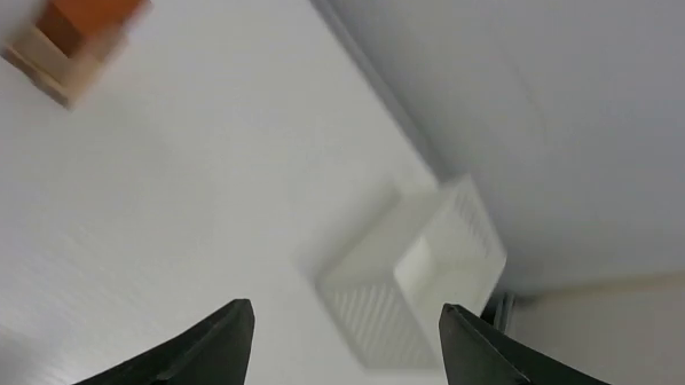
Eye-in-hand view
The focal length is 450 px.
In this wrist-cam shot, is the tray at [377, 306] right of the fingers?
yes
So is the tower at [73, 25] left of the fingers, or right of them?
Left for the tower at [73, 25].
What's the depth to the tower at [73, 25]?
260 millimetres or so.
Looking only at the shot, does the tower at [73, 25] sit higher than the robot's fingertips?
Yes.
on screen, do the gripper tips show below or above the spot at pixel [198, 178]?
In the frame, the gripper tips are below the spot at pixel [198, 178].
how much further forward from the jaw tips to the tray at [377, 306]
About 153 millimetres.
